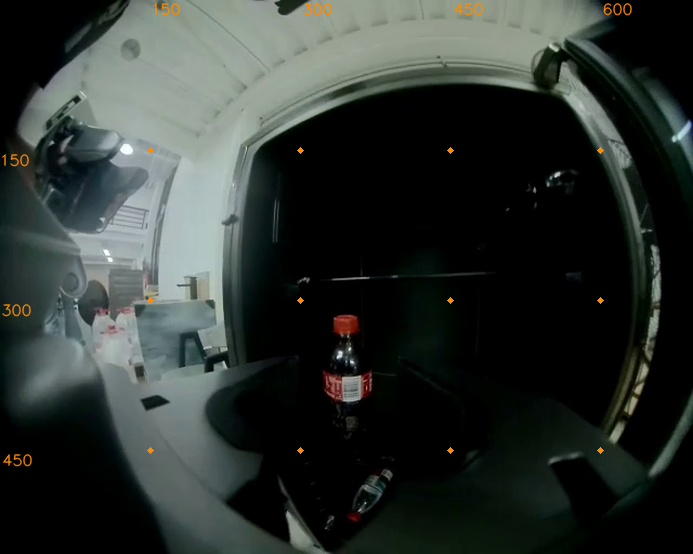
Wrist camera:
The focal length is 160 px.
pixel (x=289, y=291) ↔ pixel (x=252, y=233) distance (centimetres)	8
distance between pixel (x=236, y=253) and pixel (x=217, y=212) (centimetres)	127
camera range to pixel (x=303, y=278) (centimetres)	20
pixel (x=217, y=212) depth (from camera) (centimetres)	97
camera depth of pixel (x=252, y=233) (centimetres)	14
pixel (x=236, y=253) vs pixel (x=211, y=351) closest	pixel (x=236, y=253)
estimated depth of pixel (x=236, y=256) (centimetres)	13
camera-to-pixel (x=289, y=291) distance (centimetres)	18
